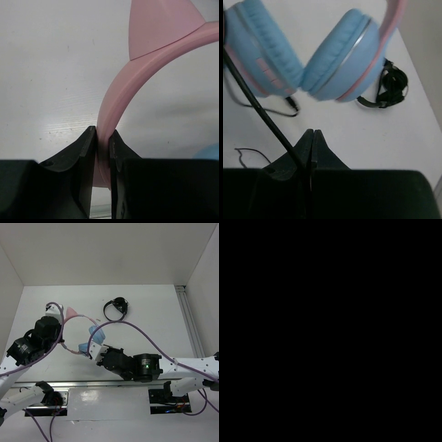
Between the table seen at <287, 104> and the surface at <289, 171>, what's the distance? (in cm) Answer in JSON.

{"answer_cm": 35}

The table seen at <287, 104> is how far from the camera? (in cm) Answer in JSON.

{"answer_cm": 42}

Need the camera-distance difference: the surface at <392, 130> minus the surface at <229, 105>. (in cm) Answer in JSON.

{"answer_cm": 26}

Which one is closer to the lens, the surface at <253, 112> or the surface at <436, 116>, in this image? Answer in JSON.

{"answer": "surface at <253, 112>"}

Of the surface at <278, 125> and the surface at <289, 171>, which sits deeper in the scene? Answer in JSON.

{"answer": "surface at <278, 125>"}

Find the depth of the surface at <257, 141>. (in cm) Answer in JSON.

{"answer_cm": 37}

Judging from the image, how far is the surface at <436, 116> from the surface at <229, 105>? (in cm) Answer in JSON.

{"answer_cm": 72}

